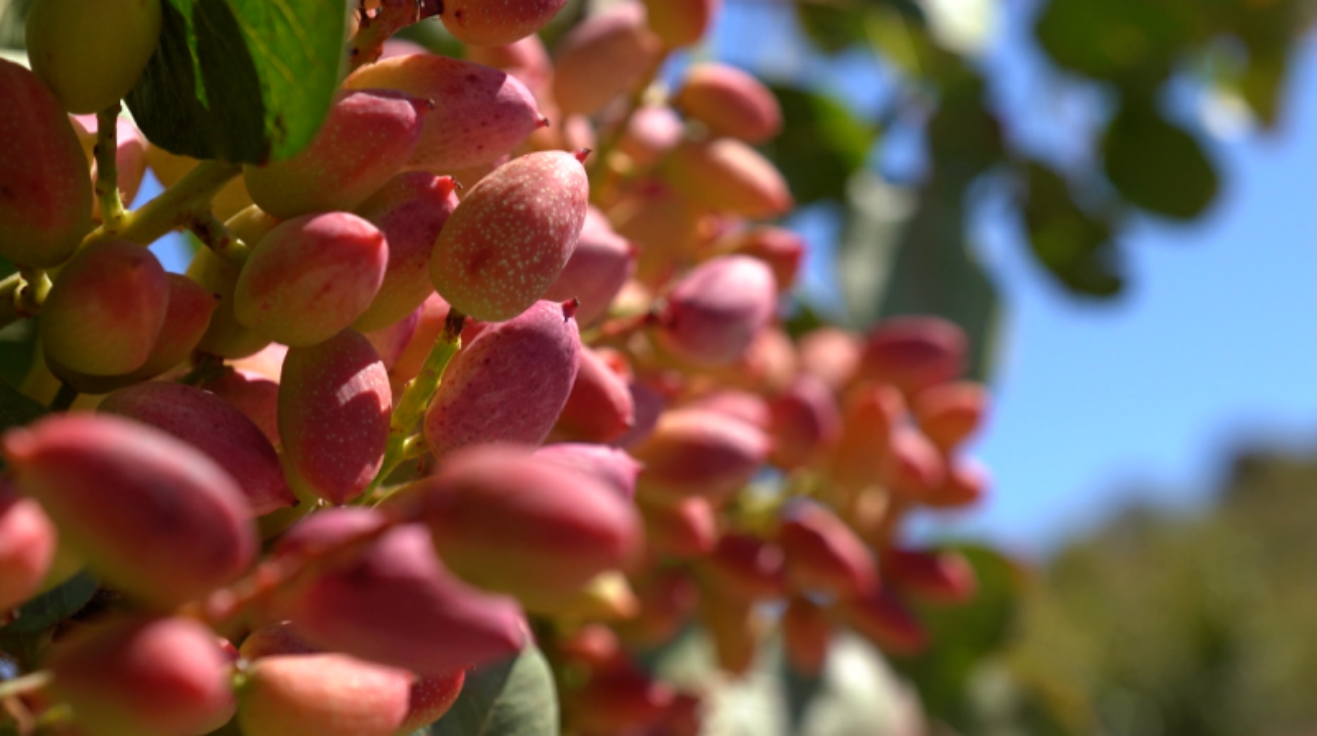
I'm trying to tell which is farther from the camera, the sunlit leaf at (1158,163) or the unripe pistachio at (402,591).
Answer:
The sunlit leaf is further.
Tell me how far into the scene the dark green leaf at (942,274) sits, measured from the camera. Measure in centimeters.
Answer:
Its depth is about 54.9 cm.
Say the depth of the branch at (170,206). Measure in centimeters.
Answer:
It's roughly 21.7 cm from the lens.
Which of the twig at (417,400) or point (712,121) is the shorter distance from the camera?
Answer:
The twig at (417,400) sits closer.
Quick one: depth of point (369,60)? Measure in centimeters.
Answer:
About 22.2 cm from the camera.
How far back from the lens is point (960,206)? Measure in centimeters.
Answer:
About 57.2 cm.
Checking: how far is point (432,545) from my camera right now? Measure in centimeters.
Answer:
Point (432,545) sits about 17.3 cm away.
